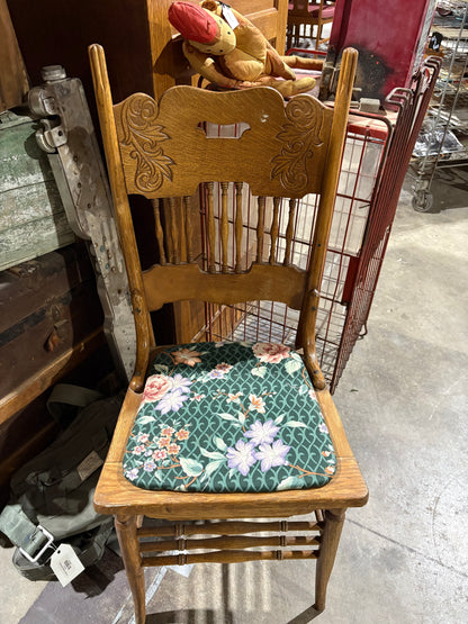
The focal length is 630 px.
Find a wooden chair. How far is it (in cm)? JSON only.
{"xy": [234, 387], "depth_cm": 110.6}
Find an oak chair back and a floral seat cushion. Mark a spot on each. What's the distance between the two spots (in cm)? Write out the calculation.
Oak chair back: pixel (223, 178), depth ≈ 109.0 cm
Floral seat cushion: pixel (230, 423), depth ≈ 104.4 cm
Offset across the image ≈ 41.5 cm
Depth offset = 109.0 − 104.4 = 4.6 cm
Straight-line distance = √(offset across the image² + depth offset²) = √(41.5² + 4.6²) = 41.8 cm
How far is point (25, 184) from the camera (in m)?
1.12
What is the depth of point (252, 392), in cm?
109.5
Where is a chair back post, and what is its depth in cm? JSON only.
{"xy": [123, 216], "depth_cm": 107.4}
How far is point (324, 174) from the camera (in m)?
1.06
